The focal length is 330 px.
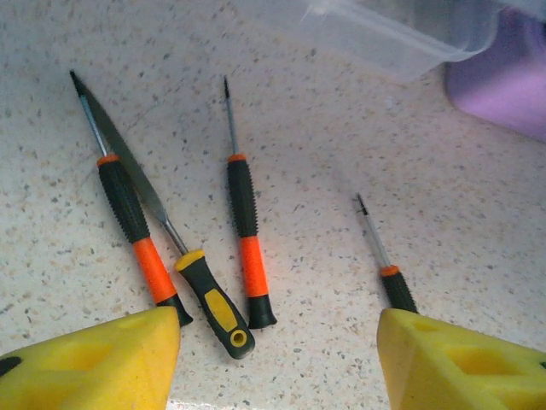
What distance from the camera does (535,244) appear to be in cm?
25.1

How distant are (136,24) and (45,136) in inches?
3.24

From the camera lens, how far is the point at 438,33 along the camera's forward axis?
226 mm

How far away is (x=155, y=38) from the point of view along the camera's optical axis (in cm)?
19.3

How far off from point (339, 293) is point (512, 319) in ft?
0.45

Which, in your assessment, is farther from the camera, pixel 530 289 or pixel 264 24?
pixel 530 289

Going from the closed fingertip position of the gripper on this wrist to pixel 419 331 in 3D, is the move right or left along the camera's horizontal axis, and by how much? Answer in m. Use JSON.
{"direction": "right", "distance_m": 0.032}

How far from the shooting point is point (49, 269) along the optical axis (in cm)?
16.1

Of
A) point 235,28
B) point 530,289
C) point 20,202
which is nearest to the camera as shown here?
point 20,202

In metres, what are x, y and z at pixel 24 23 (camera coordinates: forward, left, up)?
(0.175, 0.132, 0.096)

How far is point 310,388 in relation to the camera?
0.19 meters

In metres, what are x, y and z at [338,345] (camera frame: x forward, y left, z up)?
(0.196, -0.039, -0.083)

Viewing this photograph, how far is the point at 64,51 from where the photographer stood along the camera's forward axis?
17.8 cm

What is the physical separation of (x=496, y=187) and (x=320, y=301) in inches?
6.56

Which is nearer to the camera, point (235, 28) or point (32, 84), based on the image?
point (32, 84)

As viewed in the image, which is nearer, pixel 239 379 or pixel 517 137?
pixel 239 379

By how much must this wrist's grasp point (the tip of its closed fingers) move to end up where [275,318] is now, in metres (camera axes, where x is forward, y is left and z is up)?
(0.095, 0.000, -0.030)

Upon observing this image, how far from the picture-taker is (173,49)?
19.5 cm

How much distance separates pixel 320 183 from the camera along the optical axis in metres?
0.21

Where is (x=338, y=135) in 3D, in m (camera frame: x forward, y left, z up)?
(0.218, -0.043, 0.045)

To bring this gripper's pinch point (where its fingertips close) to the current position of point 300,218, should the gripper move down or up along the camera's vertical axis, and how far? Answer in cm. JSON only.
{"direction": "up", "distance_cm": 2.6}

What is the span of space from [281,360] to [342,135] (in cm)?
14.3

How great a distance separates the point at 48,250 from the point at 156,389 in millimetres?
120

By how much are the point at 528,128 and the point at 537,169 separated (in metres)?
0.04

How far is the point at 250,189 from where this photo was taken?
0.605ft

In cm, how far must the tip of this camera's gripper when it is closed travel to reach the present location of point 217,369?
10.3

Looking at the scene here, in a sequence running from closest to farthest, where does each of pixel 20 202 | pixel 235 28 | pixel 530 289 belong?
pixel 20 202
pixel 235 28
pixel 530 289
